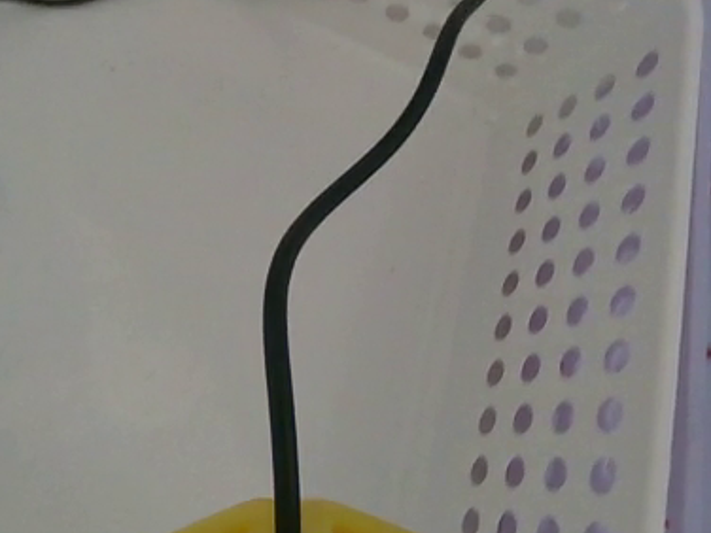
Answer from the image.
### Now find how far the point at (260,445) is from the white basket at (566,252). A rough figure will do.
around 104 millimetres

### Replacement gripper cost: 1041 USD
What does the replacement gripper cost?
1041 USD

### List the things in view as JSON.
["white perforated basket", "black cable", "yellow object at the bottom edge", "pale purple surface"]

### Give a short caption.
A black cable runs across a white plastic basket with holes in its side.

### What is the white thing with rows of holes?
It is a plastic basket with perforated sides.

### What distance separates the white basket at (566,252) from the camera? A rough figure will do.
around 219 millimetres

